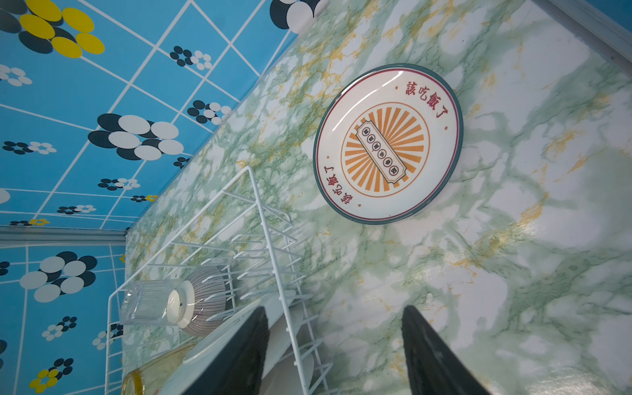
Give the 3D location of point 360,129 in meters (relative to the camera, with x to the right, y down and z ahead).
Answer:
(0.038, -0.085, 0.318)

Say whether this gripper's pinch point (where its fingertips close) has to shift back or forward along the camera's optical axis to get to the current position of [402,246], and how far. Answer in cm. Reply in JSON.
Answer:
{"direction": "forward", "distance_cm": 17.4}

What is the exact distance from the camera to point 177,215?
59.0 cm

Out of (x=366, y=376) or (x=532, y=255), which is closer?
(x=532, y=255)

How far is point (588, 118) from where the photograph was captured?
7.93 inches

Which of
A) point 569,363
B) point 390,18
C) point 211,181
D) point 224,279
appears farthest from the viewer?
point 211,181

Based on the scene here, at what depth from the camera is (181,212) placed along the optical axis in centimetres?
58.0

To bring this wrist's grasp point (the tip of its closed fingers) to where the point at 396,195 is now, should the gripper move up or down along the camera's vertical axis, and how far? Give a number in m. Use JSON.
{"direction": "up", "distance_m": 0.046}

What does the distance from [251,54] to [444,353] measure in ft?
1.864

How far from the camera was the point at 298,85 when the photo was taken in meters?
0.418

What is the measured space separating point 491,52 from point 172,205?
2.475 ft

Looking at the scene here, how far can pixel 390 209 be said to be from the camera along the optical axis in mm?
269

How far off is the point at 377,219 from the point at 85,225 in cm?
97.7

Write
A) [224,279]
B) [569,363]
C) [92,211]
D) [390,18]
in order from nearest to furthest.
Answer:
[569,363], [390,18], [224,279], [92,211]

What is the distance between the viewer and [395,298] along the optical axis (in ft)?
0.864

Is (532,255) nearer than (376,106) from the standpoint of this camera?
Yes

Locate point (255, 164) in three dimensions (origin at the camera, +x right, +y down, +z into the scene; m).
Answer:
(-0.159, -0.052, 0.448)

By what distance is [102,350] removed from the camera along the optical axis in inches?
25.98

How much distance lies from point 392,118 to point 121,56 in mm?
504

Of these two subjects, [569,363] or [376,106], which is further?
[376,106]

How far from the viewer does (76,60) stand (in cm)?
38.8

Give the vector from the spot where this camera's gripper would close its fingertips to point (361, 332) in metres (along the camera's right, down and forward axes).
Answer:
(0.036, 0.115, 0.183)

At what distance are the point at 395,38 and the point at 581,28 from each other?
196mm

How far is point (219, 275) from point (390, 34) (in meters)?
0.468

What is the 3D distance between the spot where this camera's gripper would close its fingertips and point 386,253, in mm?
196

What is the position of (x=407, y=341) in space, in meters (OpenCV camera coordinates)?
(0.027, 0.051, 0.080)

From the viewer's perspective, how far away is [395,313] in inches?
10.24
